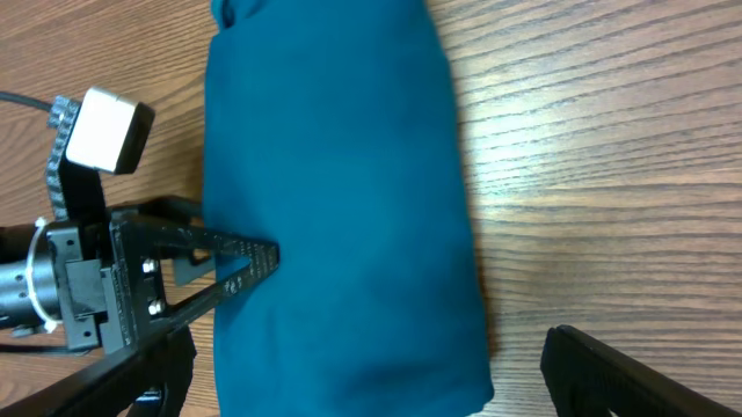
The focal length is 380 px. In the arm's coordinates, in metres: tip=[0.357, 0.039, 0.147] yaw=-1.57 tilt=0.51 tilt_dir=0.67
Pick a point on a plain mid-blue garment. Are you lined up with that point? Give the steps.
Plain mid-blue garment: pixel (351, 341)
Spot straight below the gripper: (443, 257)
Error right in the picture ≈ -0.049 m
Error up in the picture ≈ -0.048 m
Picture right, in the arm's axes = (cos(yaw), sin(yaw)) = (cos(-1.57), sin(-1.57)) = (0.001, -1.000)
Picture up, in the arm's axes = (-sin(yaw), cos(yaw)) = (1.000, 0.001)
Move = error right * picture right + error up * picture up = -0.049 * (0.001, -1.000) + (-0.048) * (1.000, 0.001) = (-0.048, 0.049) m
Target = tip + move = (0.357, 0.039) + (-0.048, 0.049) = (0.309, 0.088) m
Length of the move = sqrt((-0.048)^2 + 0.049^2) = 0.069 m
Lined up (within 0.02 m)? 0.069 >= 0.02, so no
